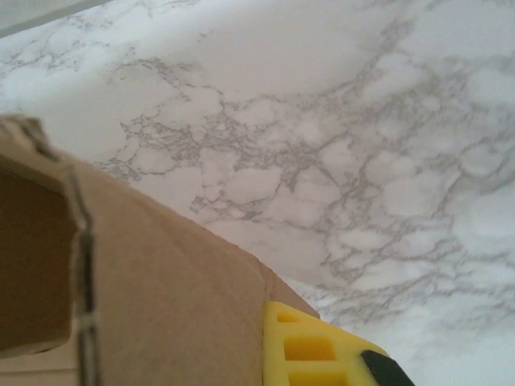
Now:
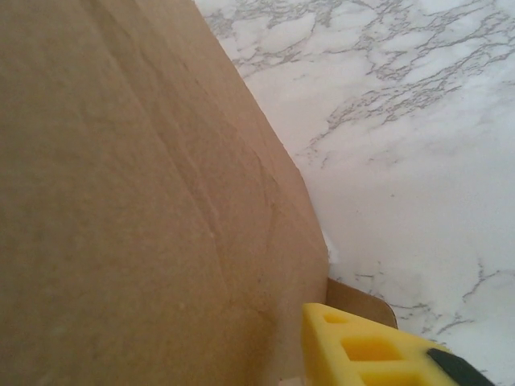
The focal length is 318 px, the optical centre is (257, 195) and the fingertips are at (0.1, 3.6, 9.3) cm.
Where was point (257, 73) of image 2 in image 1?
[218, 222]
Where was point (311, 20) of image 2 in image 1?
[277, 176]
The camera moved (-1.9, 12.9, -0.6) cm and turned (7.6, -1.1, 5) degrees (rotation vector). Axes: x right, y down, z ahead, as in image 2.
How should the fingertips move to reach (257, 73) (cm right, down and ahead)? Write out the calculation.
In image 1: (218, 222)
Lens distortion: small
With the camera's turn undone = (218, 222) rotated by (-7.6, 1.1, -5) degrees = (228, 268)
Disparity in y = 268 - 73 = 195 px
Pixels from centre = 268 - 195 = 73 px
Depth = (focal length · move down - pixels from centre · move ahead) / disparity = (318 · 12.9 - 73 · (-0.6)) / 195 = (4102.2 - (-43.8)) / 195 = 4146 / 195 = 21.3 cm
Right of the camera = (x - centre x) · depth / focal length = (257 - 257) · 21.3 / 318 = 0.0 cm
Down from the camera = (y - centre y) · depth / focal length = (73 - 195) · 21.3 / 318 = -8.2 cm
Offset = (right, down, depth) - fingertips = (0.0, -8.2, 21.3) - (0.1, 3.6, 9.3) = (-0.1, -11.8, 12.0) cm
If I closed now, would that point be between the fingertips? no
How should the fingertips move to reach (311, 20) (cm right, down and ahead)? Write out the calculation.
In image 1: (277, 176)
Lens distortion: small
With the camera's turn undone = (277, 176) rotated by (-7.6, 1.1, -5) degrees = (283, 216)
Disparity in y = 216 - 20 = 196 px
Pixels from centre = 216 - 195 = 21 px
Depth = (focal length · move down - pixels from centre · move ahead) / disparity = (318 · 12.9 - 21 · (-0.6)) / 196 = (4102.2 - (-12.6)) / 196 = 4114.8 / 196 = 21.0 cm
Right of the camera = (x - centre x) · depth / focal length = (311 - 257) · 21.0 / 318 = 3.6 cm
Down from the camera = (y - centre y) · depth / focal length = (20 - 195) · 21.0 / 318 = -11.6 cm
Offset = (right, down, depth) - fingertips = (3.6, -11.6, 21.0) - (0.1, 3.6, 9.3) = (3.5, -15.2, 11.7) cm
If I closed now, would that point be between the fingertips? no
